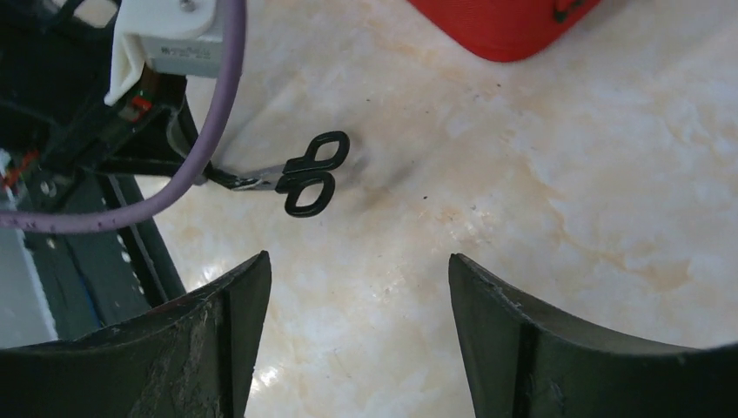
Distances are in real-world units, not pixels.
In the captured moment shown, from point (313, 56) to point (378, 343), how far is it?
20.9 cm

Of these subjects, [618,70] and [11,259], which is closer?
[618,70]

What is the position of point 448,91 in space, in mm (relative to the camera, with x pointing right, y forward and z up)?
(50, 237, 76)

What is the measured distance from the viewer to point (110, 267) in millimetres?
341

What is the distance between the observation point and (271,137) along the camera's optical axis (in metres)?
0.287

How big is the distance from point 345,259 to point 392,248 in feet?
0.115

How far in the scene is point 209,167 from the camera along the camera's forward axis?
11.84 inches

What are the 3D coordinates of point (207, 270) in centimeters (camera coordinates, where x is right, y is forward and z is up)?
(-13.0, 30.0, -4.7)

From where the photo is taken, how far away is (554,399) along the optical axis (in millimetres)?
68

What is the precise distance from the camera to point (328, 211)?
0.862 ft

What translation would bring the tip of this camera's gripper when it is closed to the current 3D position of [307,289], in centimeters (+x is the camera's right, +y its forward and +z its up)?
(-3.9, 11.5, -3.4)

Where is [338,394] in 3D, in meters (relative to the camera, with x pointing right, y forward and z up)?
(-0.021, 0.248, -0.121)

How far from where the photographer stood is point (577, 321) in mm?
85

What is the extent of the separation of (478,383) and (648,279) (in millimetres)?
135

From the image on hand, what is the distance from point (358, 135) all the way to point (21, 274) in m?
0.398

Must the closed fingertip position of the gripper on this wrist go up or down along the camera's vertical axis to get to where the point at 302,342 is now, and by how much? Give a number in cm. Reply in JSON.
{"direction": "down", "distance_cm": 7.1}

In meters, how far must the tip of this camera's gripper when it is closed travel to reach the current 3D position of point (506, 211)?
0.110

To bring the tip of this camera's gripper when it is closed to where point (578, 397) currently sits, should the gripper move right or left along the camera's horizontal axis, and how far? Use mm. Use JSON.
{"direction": "right", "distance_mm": 38}

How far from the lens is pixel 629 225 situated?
0.637ft

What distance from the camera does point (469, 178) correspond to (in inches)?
8.97

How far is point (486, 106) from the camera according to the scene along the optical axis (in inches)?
8.97

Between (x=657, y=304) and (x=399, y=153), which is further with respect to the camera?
(x=399, y=153)

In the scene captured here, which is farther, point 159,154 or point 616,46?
point 159,154

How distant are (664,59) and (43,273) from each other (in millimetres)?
528

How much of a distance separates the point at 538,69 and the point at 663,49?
0.198ft

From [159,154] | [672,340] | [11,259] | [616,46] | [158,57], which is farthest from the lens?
[11,259]

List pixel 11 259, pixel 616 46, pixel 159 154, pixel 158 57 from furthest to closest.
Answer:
pixel 11 259 → pixel 159 154 → pixel 616 46 → pixel 158 57
